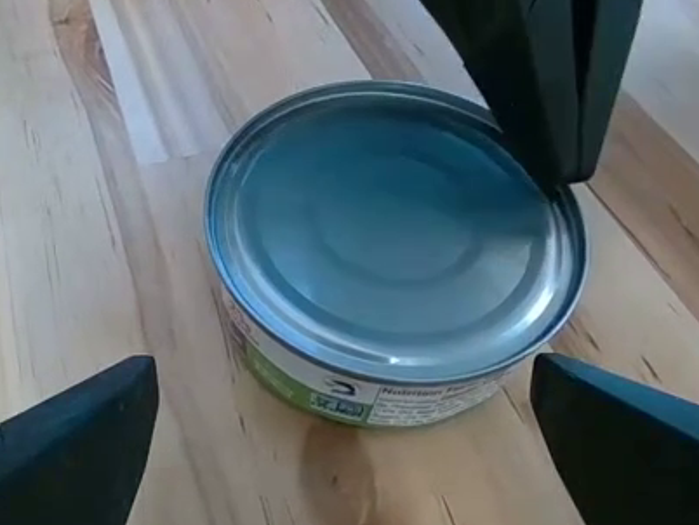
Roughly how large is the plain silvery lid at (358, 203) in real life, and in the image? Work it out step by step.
Actual span ≈ 7.5 cm
Opposite edges: (264, 111), (516, 358)
Span in pixels = √((516 − 264)² + (358 − 111)²) = 353 px
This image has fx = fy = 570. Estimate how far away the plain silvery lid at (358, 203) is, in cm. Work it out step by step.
Depth = focal length × actual span / span in pixels = 570 × 7.5 / 353 = 12.1 cm
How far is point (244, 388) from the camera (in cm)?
13.6
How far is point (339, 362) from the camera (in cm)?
10.3
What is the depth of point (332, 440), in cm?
13.0
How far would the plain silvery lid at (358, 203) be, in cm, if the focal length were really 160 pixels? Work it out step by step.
Depth = focal length × actual span / span in pixels = 160 × 7.5 / 353 = 3.4 cm
